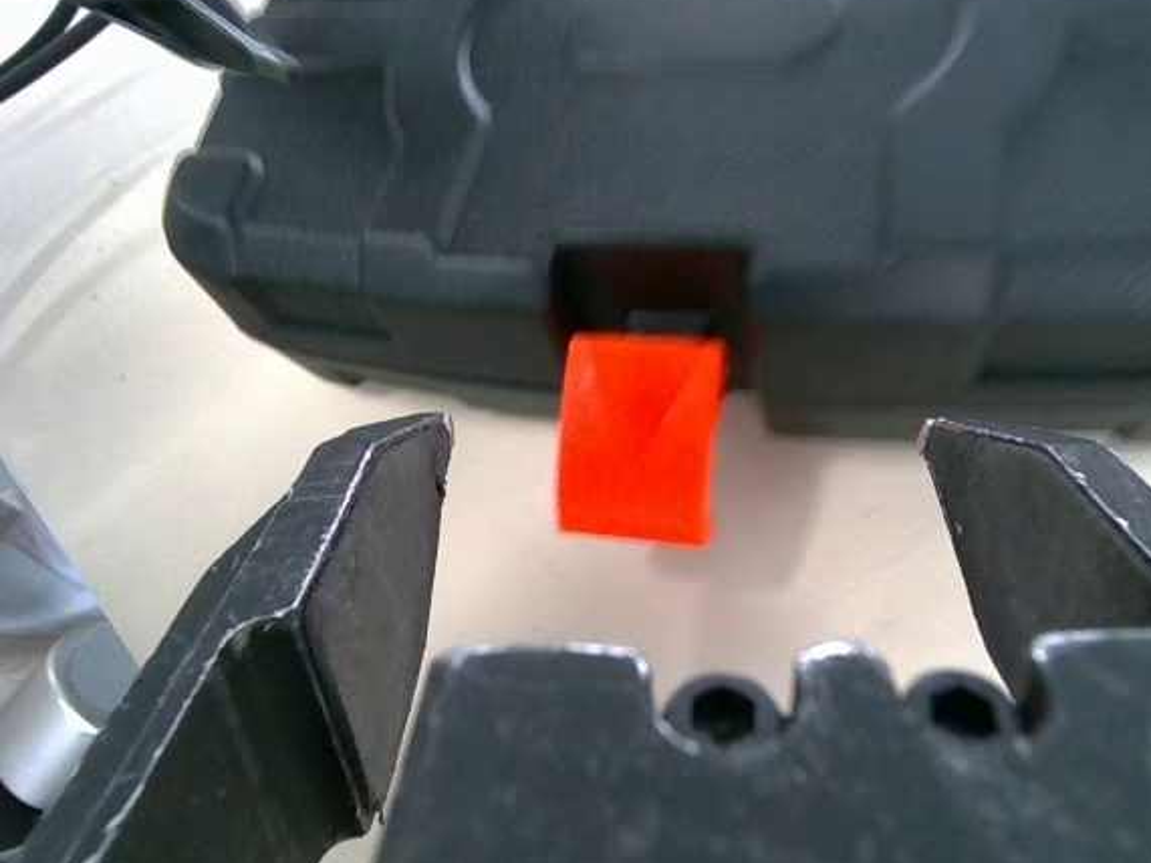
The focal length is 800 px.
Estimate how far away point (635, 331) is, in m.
0.150
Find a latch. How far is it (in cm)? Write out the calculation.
Position in the image: (644, 430)
Edges: (629, 538), (650, 333)
Apparent size = √((650 − 629)² + (538 − 333)²) = 206 px
True size ≈ 3.6 cm
Depth = focal length × true size / apparent size = 800 × 3.6 / 206 = 14.0 cm
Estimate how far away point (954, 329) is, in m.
0.127
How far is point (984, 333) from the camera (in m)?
0.127
